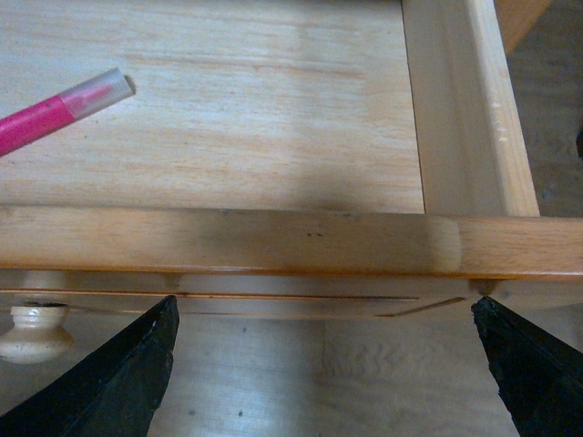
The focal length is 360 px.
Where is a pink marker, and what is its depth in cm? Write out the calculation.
Pixel: (82, 100)
Edges: (54, 96), (67, 124)
Span in the image = sqrt((67 - 54)**2 + (124 - 96)**2) = 31 px
Physical span ~ 1.6 cm
Distance from the camera = focal length * physical span / span in the image = 360 * 1.6 / 31 = 18.6 cm
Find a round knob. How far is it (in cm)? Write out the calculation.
Pixel: (37, 339)
Edges: (35, 306), (37, 363)
Span in the image = sqrt((37 - 35)**2 + (363 - 306)**2) = 57 px
Physical span ~ 2.2 cm
Distance from the camera = focal length * physical span / span in the image = 360 * 2.2 / 57 = 13.9 cm
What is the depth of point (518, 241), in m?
0.088
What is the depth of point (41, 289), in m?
0.107
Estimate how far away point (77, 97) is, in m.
0.194
